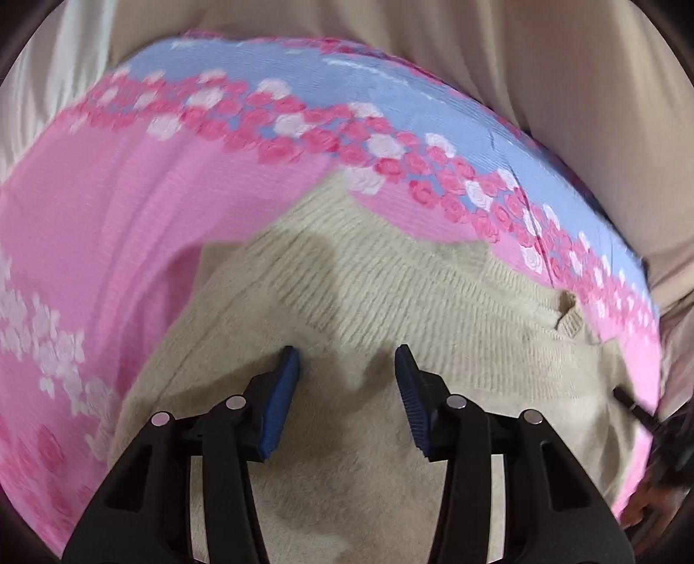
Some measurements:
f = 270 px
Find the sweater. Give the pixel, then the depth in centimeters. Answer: 391,295, 14.7 centimeters
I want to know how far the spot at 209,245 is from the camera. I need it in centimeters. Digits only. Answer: 13.4
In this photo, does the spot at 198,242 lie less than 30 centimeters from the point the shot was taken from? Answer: yes
